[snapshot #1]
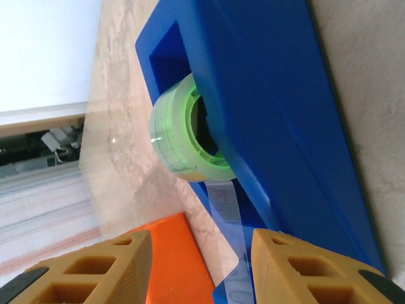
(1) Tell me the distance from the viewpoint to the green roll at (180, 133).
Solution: The depth is 3.5 inches.
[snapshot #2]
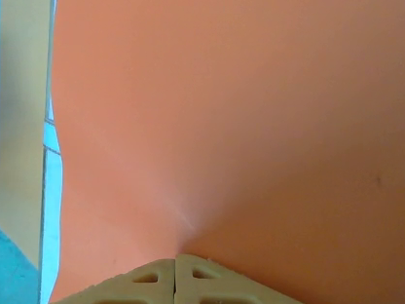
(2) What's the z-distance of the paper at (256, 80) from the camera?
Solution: 3.5 inches.
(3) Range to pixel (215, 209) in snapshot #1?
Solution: 4.5 inches.
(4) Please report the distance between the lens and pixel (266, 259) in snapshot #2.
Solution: Maybe 3.7 inches.
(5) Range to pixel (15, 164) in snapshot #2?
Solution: Roughly 11.8 inches.
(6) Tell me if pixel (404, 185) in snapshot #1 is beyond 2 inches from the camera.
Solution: Yes
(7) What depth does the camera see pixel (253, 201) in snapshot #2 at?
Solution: Roughly 3.7 inches from the viewpoint.
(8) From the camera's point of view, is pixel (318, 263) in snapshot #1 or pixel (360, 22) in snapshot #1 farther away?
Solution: Pixel (360, 22) in snapshot #1 is the more distant one.
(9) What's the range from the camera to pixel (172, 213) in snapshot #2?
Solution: Around 4.3 inches.
